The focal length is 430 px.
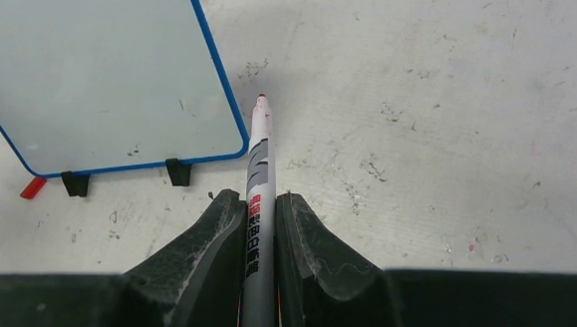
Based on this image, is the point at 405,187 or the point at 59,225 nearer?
the point at 405,187

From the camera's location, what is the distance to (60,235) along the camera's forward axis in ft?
1.669

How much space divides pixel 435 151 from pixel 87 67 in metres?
0.338

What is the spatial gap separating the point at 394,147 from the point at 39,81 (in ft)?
1.187

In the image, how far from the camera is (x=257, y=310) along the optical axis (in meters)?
0.105

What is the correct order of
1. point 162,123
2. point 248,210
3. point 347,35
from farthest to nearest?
point 347,35 > point 162,123 > point 248,210

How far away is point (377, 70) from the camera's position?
0.439 metres

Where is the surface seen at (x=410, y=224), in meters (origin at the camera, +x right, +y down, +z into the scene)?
(0.106, 0.053, 0.386)

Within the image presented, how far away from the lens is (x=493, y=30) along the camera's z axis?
0.412 metres

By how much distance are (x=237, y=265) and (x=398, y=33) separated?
1.280 ft

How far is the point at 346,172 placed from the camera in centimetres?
41.8

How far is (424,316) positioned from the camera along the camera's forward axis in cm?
3.1

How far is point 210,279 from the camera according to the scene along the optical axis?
7.6cm

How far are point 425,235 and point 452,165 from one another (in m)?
0.067

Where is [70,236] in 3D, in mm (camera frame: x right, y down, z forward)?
(-259, 87, 503)

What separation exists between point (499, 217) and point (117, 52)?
0.364 metres

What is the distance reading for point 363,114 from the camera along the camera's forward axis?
1.410 feet

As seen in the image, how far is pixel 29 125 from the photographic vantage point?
0.468 m

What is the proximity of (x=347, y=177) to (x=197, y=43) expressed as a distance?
18.5 cm

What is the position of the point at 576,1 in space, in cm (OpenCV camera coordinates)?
(26.2, -14.7, 39.5)

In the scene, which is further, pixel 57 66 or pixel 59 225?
pixel 59 225

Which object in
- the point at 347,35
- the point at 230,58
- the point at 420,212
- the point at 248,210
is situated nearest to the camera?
the point at 248,210

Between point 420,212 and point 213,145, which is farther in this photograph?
point 213,145
